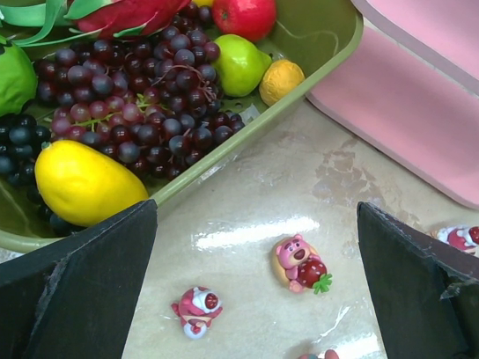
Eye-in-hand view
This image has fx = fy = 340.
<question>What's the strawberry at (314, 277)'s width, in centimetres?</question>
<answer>about 3.7 cm</answer>
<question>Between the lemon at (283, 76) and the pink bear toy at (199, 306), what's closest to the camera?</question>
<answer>the pink bear toy</answer>
